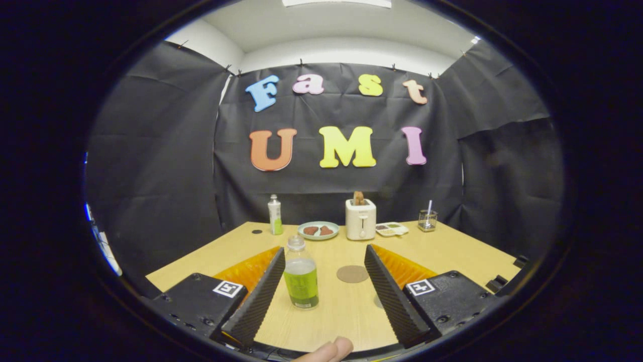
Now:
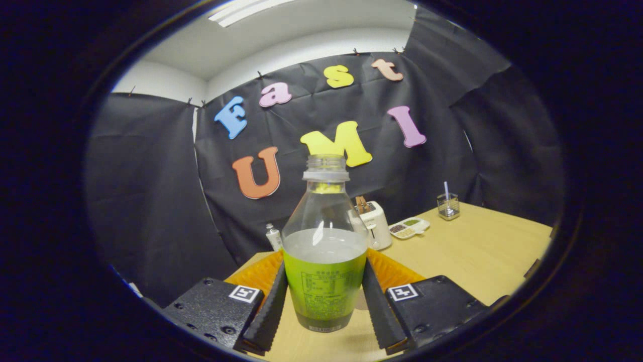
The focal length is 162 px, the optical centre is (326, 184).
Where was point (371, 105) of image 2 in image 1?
[389, 118]
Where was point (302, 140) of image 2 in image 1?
[321, 131]
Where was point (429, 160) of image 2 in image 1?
[423, 180]
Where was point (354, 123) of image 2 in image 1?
[370, 130]
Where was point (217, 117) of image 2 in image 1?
[248, 89]
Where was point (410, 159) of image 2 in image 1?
[407, 175]
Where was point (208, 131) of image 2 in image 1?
[235, 98]
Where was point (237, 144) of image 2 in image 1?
[260, 117]
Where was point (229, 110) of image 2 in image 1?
[263, 86]
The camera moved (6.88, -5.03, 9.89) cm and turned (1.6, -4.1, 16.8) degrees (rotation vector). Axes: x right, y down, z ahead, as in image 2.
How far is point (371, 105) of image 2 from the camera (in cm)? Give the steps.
Match in image 1: (389, 118)
Lens distortion: too large to triangulate
Estimated depth ≈ 83.7 cm
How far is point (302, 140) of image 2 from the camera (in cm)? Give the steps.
Match in image 1: (321, 131)
Lens distortion: too large to triangulate
Estimated depth ≈ 88.0 cm
